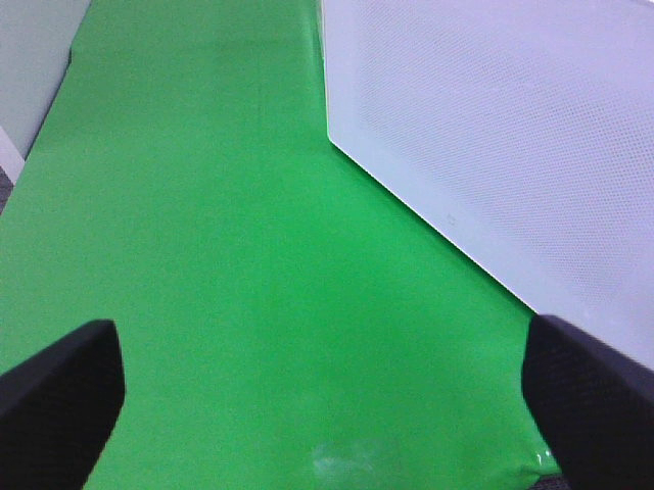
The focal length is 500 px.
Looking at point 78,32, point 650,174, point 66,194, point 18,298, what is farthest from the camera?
point 78,32

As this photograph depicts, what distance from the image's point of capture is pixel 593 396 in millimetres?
95

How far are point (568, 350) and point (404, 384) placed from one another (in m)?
0.294

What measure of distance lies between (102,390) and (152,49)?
72.0 cm

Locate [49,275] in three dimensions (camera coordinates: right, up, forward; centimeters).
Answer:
(-25.2, -4.8, 46.5)

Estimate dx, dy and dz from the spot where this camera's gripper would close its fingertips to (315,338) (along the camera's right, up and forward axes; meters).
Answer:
(-0.008, -0.062, 0.288)

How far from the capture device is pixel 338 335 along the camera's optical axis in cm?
41.0

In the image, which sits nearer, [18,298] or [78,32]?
[18,298]

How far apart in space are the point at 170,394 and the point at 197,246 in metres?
0.145

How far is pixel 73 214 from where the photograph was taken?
0.517m

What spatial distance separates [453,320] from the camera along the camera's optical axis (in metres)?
0.415

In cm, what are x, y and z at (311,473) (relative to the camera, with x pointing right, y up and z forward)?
(-0.9, -16.8, 34.1)

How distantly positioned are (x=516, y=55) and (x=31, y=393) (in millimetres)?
308

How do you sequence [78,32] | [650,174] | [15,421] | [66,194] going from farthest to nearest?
[78,32] → [66,194] → [650,174] → [15,421]

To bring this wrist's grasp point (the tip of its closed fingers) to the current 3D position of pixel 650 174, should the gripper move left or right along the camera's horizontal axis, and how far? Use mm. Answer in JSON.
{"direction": "right", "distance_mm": 175}

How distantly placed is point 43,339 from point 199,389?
0.474 feet

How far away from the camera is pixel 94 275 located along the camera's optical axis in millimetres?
463

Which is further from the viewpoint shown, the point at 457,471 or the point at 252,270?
the point at 252,270

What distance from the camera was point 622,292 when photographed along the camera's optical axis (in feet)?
1.074

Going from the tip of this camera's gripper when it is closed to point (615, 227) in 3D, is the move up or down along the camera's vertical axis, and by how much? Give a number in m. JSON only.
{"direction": "up", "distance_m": 0.029}

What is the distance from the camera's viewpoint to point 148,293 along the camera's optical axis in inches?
17.58

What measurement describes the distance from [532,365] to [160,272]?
397 mm

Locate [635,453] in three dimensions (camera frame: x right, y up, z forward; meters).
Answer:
(0.051, -0.038, 0.083)

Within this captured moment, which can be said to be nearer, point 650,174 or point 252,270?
point 650,174

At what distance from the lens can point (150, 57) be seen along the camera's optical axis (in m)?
0.723

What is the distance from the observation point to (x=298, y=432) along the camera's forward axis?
1.180ft

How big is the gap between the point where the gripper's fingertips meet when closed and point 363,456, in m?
0.261
